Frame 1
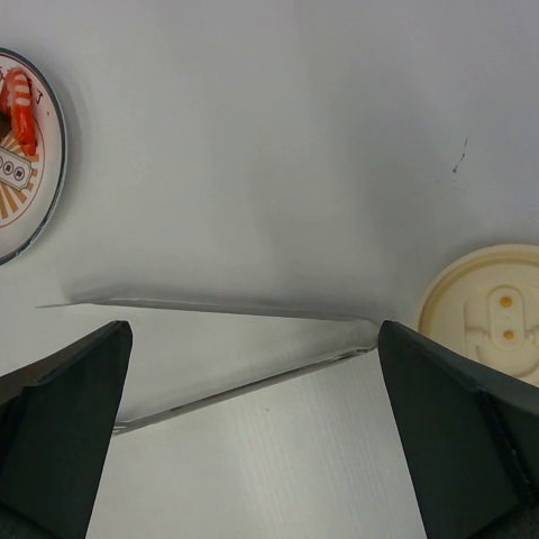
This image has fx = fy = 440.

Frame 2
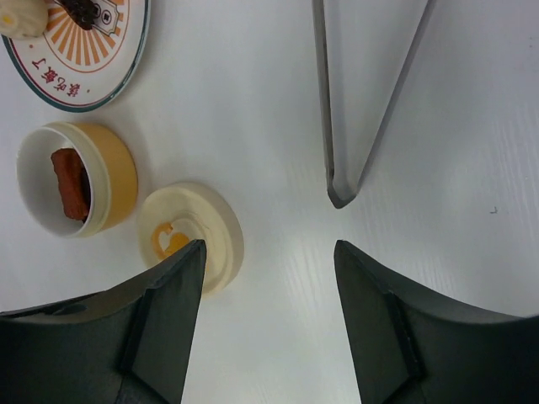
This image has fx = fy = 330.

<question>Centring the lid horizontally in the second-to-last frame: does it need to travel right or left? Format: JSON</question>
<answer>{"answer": "left"}</answer>
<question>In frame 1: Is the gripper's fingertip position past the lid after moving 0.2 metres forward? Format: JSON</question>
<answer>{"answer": true}</answer>
